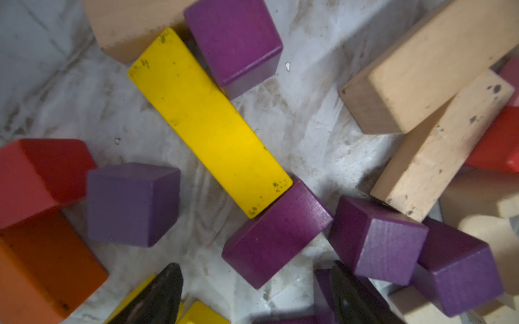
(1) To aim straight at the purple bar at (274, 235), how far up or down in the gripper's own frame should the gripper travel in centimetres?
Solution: 1.6 up
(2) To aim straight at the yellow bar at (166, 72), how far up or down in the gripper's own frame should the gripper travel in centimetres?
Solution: 8.7 up
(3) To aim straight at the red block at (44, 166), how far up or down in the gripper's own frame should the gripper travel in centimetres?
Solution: 5.2 up
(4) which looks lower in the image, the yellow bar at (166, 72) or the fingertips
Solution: the fingertips
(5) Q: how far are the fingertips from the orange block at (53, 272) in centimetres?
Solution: 10.3
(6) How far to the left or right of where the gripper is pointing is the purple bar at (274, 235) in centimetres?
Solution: 0.9 right
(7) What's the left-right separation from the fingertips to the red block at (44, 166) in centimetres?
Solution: 9.2 left
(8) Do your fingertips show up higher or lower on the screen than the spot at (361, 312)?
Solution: higher
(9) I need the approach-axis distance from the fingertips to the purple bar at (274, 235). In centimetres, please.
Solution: 0.7
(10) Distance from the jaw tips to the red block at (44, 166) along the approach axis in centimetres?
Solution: 0.8
